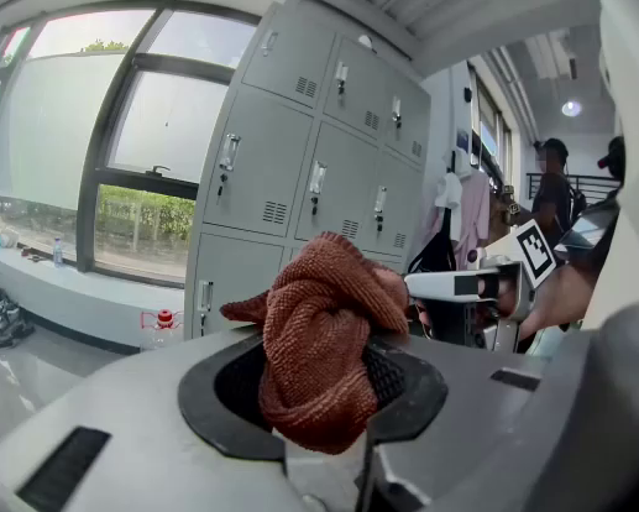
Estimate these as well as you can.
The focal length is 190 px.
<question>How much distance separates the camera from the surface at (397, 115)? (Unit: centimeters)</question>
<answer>64.7</answer>
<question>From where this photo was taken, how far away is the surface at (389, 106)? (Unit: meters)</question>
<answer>0.623</answer>
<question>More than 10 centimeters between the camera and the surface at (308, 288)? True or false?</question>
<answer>False</answer>
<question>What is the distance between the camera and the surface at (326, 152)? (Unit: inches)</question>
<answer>22.2</answer>
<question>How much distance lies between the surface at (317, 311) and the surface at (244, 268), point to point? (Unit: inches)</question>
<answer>20.8</answer>
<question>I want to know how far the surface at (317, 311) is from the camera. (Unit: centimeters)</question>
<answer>7.5</answer>
